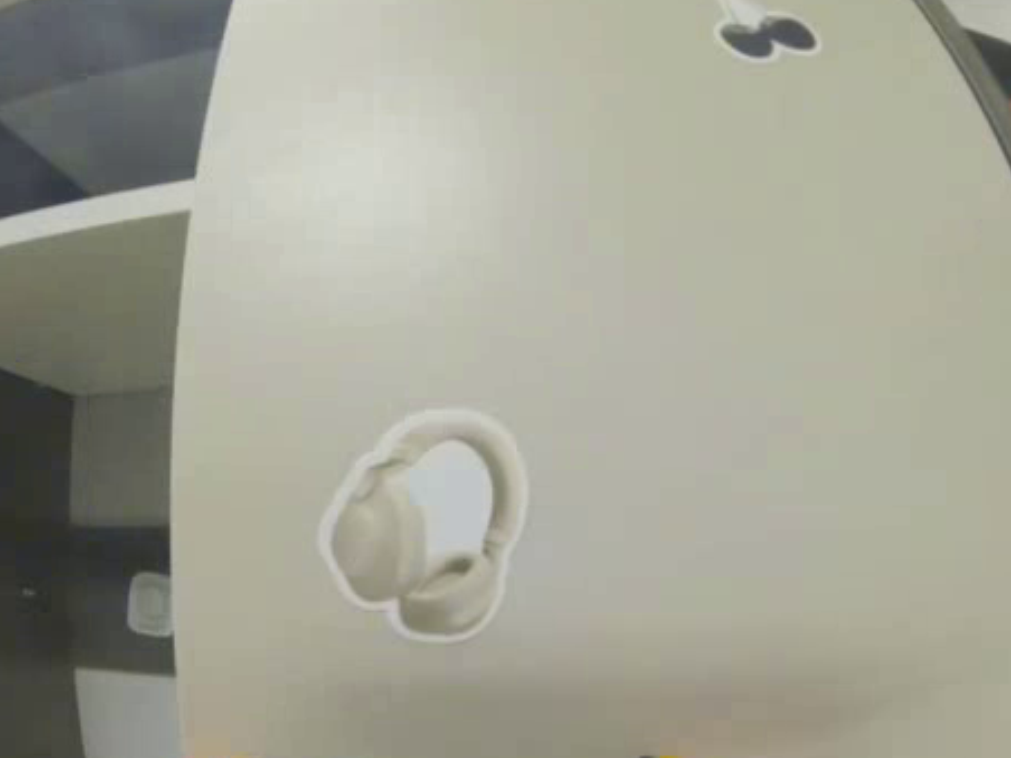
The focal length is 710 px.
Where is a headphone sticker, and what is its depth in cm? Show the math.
Location: (439, 593)
Opposite edges: (334, 495), (515, 545)
Size in the image = √((515 − 334)² + (545 − 495)²) = 188 px
True size ≈ 4.2 cm
Distance from the camera = focal length × true size ÷ size in the image = 710 × 4.2 ÷ 188 = 15.9 cm
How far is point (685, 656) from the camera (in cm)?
14.9
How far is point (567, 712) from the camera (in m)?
0.148
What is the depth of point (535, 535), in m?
0.155
